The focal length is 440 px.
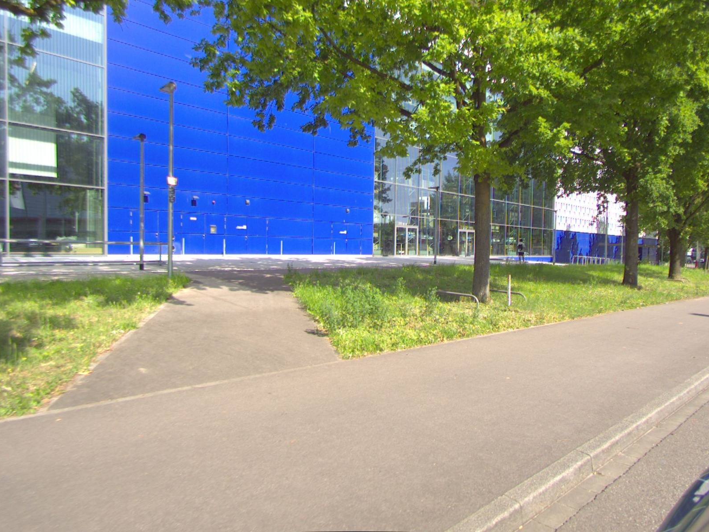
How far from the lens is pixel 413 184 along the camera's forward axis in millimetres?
33550

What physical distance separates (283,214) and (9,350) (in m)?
21.3

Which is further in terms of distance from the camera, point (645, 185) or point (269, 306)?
point (645, 185)

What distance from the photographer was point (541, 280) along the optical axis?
17.4 m

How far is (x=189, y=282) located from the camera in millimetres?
10979

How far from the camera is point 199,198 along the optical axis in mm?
22615

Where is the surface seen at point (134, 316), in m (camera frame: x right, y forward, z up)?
(-3.45, 6.95, -0.76)

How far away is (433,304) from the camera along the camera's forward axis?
34.4 feet

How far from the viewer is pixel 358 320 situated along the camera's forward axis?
7.30m

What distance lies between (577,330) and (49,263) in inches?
629

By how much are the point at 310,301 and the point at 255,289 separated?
268cm

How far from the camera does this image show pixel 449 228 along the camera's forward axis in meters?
59.7

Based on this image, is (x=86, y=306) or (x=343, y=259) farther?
(x=343, y=259)

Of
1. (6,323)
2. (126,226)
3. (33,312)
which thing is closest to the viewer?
(6,323)

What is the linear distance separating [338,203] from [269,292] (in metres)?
19.1

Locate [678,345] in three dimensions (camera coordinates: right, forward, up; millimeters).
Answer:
(5363, 7253, -1259)

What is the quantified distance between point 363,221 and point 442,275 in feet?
48.8

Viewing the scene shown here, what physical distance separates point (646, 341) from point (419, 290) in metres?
6.06

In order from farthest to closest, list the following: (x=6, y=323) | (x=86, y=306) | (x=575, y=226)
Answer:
(x=575, y=226) → (x=86, y=306) → (x=6, y=323)

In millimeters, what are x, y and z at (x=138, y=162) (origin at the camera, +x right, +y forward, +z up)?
(-10126, 20582, 4625)

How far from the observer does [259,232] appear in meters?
24.9

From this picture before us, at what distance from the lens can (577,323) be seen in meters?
8.97

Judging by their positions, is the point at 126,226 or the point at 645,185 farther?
the point at 126,226
